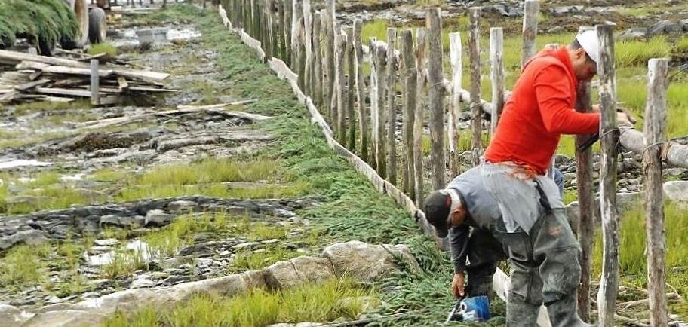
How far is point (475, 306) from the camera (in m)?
8.687
